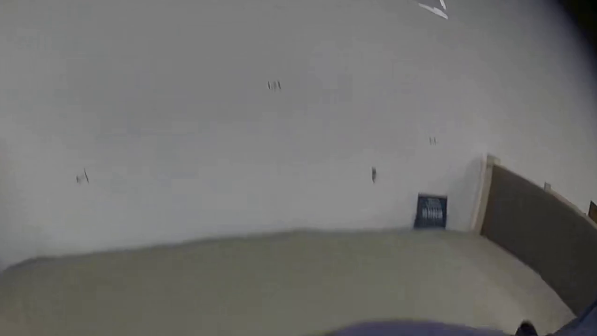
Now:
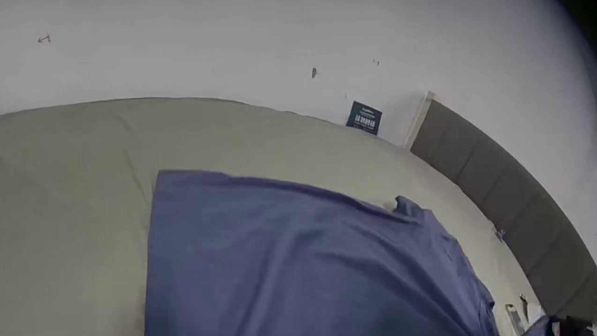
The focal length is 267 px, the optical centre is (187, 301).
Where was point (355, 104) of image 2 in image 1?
[420, 197]
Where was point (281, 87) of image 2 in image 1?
[343, 201]
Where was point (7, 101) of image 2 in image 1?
[60, 242]
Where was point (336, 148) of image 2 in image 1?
[416, 290]
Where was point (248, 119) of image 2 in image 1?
[315, 268]
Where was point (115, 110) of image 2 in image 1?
[169, 273]
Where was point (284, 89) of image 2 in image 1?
[346, 202]
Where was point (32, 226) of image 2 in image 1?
out of view
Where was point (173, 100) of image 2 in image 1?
[231, 245]
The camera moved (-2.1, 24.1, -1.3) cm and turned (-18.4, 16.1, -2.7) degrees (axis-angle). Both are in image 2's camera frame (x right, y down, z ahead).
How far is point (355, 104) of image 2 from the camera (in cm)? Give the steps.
Match in image 1: (420, 197)
Lens distortion: too large to triangulate
Depth ≈ 76.7 cm
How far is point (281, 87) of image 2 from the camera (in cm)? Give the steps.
Match in image 1: (343, 201)
Lens distortion: too large to triangulate
Depth ≈ 74.9 cm
